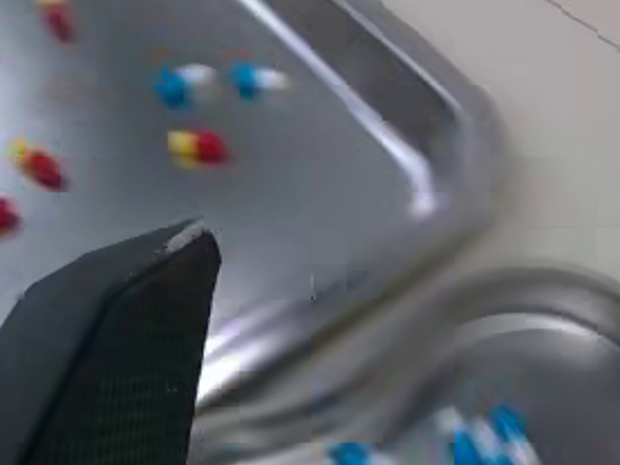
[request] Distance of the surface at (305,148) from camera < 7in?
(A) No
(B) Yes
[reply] A
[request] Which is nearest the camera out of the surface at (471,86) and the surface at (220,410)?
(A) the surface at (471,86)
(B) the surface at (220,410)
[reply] B
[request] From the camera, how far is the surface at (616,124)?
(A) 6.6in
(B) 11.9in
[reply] B
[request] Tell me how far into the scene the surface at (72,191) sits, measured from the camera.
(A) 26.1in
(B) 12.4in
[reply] B
